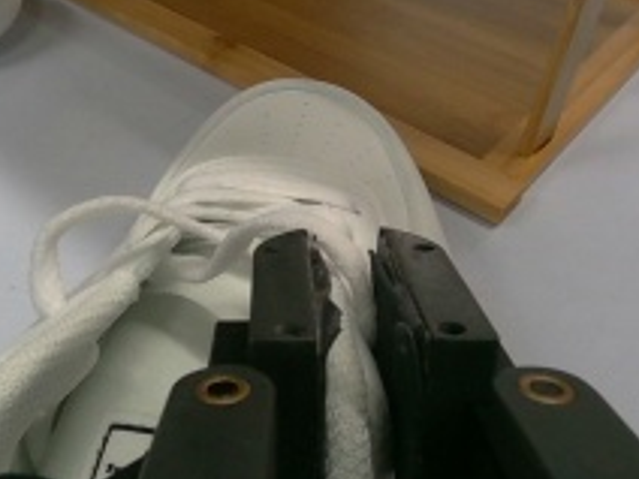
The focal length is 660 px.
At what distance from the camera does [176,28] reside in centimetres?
34.0

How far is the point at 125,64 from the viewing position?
1.094 feet

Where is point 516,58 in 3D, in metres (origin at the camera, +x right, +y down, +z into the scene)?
(0.099, -0.091, 0.334)

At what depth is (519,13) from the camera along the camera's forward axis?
36.4 cm

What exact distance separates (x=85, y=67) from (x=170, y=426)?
30.5cm

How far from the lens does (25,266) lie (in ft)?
0.80

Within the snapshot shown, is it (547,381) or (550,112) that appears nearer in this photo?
(547,381)

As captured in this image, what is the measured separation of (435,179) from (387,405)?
7.41 inches

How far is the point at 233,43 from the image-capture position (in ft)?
1.09

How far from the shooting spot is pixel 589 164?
288mm

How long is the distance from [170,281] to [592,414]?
94 millimetres

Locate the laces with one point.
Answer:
(149, 239)

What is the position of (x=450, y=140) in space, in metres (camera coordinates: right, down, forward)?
(0.057, -0.044, 0.291)

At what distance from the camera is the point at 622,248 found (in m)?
0.26

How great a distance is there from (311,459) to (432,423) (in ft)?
0.05

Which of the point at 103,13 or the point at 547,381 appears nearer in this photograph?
the point at 547,381

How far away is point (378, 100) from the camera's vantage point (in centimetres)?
30.9
